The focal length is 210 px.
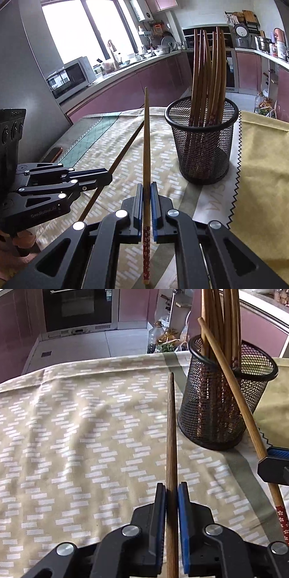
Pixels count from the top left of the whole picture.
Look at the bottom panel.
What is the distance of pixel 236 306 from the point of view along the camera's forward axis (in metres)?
0.186

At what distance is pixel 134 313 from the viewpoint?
7.143 ft

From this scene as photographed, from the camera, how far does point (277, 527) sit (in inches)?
6.25

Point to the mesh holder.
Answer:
(223, 405)

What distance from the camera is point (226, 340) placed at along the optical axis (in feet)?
0.646

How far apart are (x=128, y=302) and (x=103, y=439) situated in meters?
2.348

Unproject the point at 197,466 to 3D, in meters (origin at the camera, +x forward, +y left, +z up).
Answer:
(0.207, -0.053, -0.033)

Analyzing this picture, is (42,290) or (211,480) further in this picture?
(42,290)

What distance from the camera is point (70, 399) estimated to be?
0.874 feet

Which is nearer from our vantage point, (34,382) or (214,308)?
(214,308)

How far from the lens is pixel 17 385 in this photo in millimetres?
275

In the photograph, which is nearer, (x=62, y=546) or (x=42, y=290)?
(x=62, y=546)

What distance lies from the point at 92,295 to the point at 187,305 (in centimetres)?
109.8

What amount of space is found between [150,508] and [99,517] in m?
0.087

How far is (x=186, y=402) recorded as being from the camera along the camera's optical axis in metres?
0.216

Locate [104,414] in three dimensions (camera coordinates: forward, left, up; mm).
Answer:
(251, 48, 23)

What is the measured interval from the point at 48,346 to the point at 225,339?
228.5cm

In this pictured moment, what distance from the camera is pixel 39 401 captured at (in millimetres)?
258
